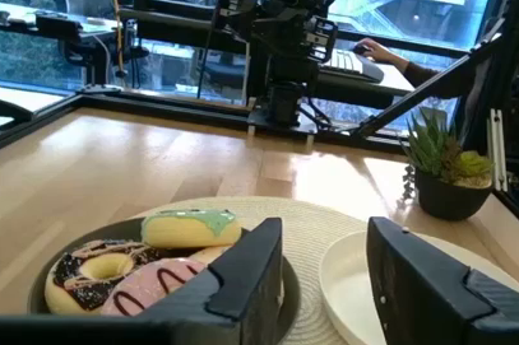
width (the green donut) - 32 mm
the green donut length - 80 mm
